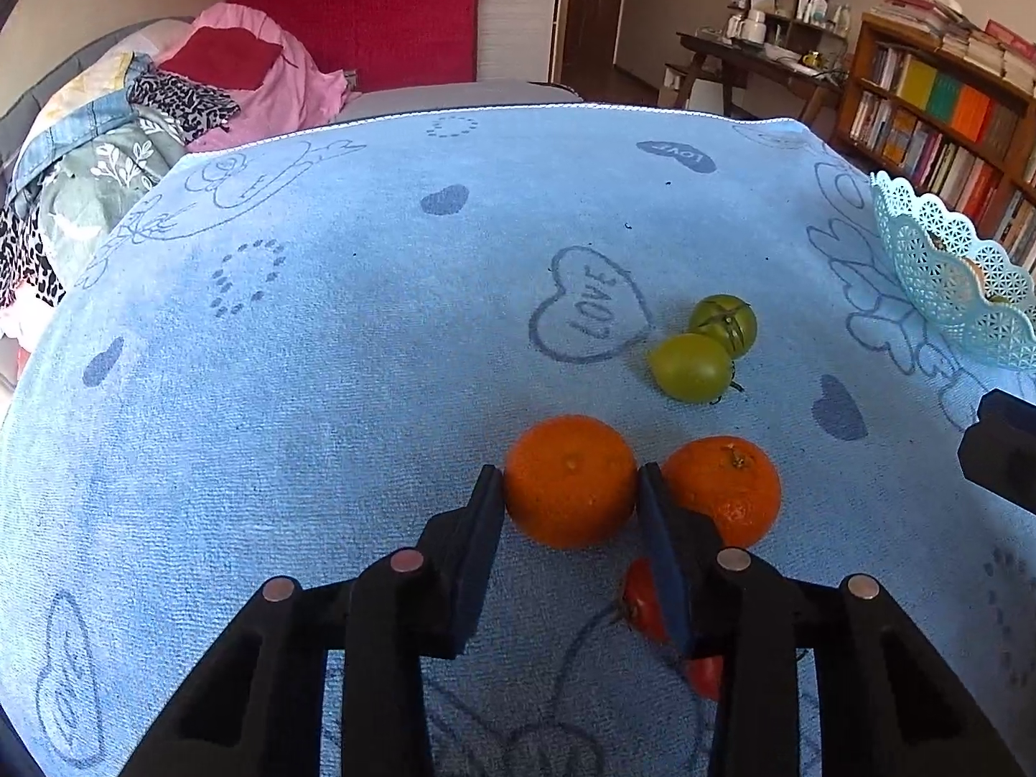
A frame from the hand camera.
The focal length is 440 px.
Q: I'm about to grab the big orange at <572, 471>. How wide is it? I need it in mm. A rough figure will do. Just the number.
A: 36
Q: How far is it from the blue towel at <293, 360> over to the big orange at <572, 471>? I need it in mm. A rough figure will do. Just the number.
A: 129
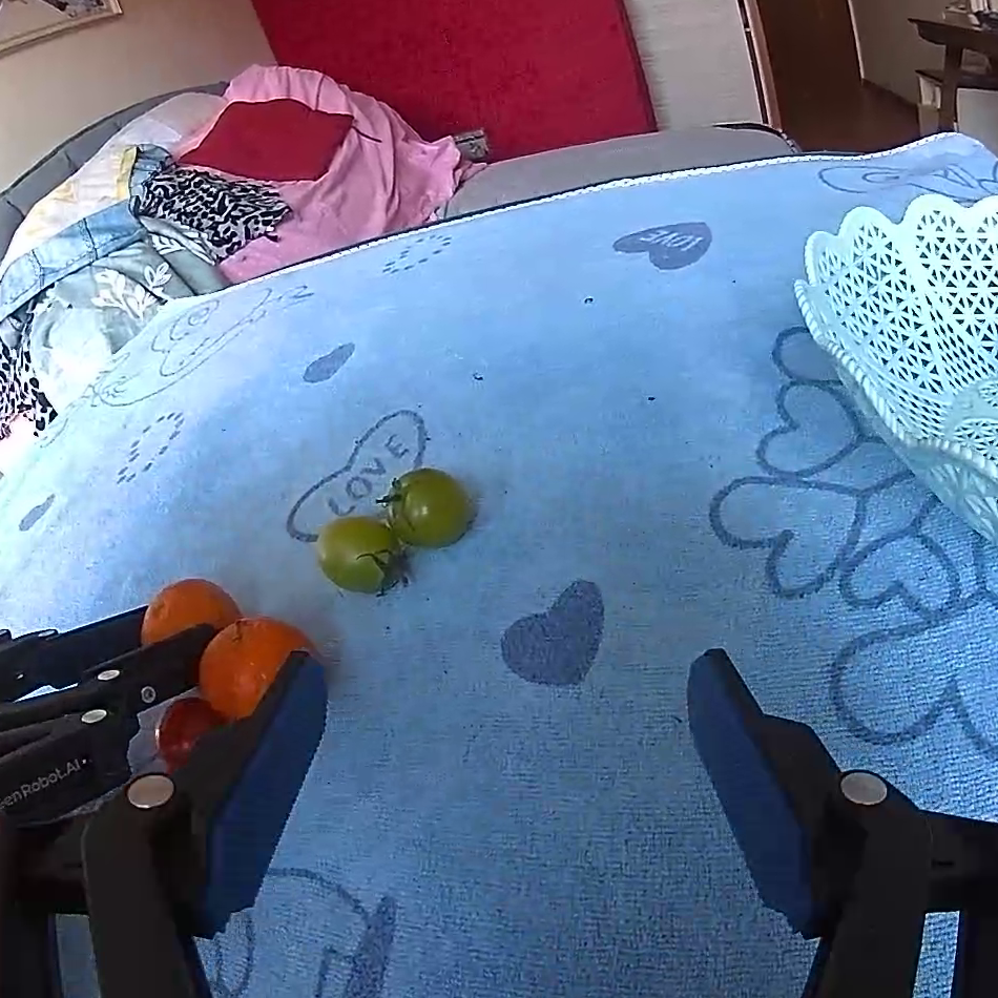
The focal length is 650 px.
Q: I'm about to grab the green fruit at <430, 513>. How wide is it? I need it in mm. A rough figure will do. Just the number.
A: 28
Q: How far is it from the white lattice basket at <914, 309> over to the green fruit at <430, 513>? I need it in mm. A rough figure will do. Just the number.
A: 200
